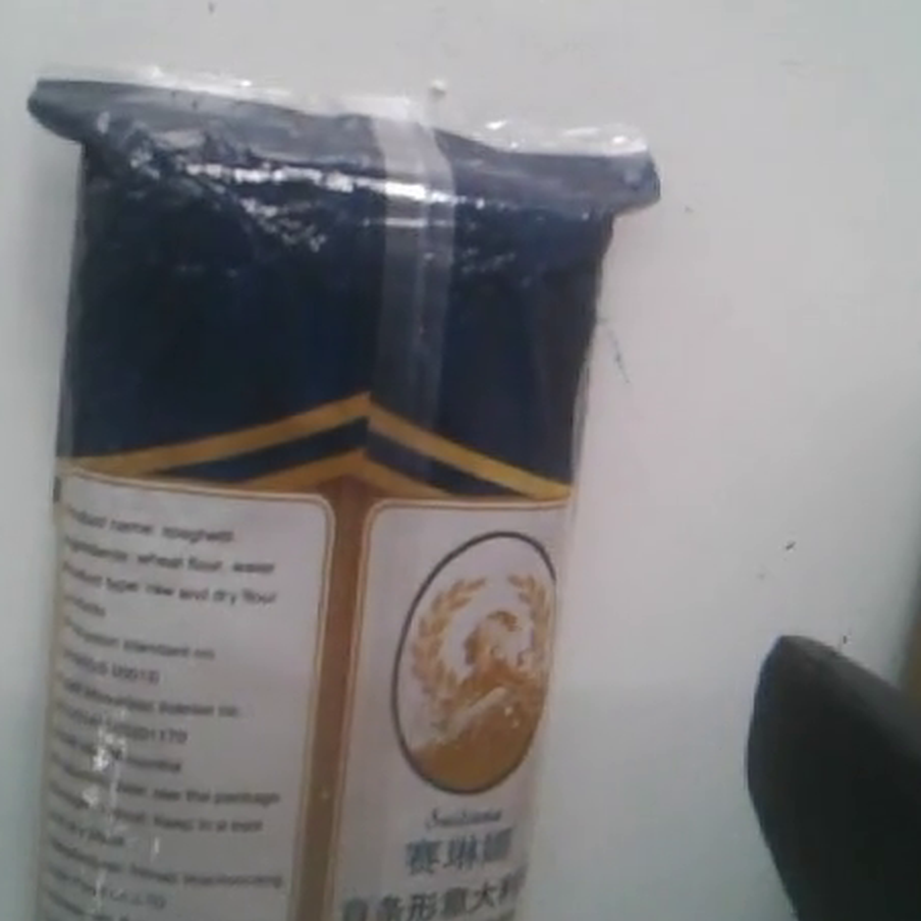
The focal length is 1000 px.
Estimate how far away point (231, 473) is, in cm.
14.3
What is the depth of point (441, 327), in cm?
14.2
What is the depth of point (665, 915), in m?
0.205
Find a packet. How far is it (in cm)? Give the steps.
Position in the image: (322, 510)
Opposite edges: (56, 524), (569, 524)
Size in the image = 569 - 56 = 513 px
Physical size: about 7.9 cm
Depth = focal length * physical size / size in the image = 1000 * 7.9 / 513 = 15.4 cm
